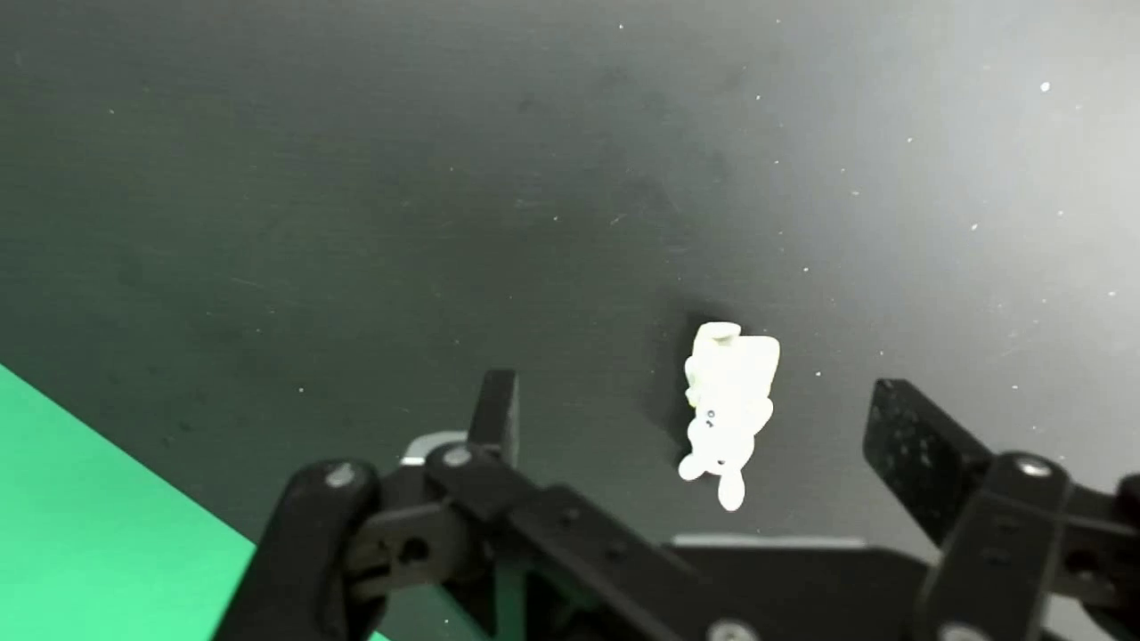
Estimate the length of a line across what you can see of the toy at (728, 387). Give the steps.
Actual span ≈ 8.1 cm
Edges: (718, 476), (736, 323)
Span in the image = sqrt((736 - 718)^2 + (476 - 323)^2) = 154 px
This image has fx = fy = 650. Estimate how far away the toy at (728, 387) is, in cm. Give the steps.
Distance = focal length * actual span / span in the image = 650 * 8.1 / 154 = 34.2 cm
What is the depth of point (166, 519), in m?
0.41
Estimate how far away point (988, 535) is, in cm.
9.0
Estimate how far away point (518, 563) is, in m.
0.09
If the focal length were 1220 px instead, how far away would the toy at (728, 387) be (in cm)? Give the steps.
Distance = focal length * actual span / span in the image = 1220 * 8.1 / 154 = 64.2 cm
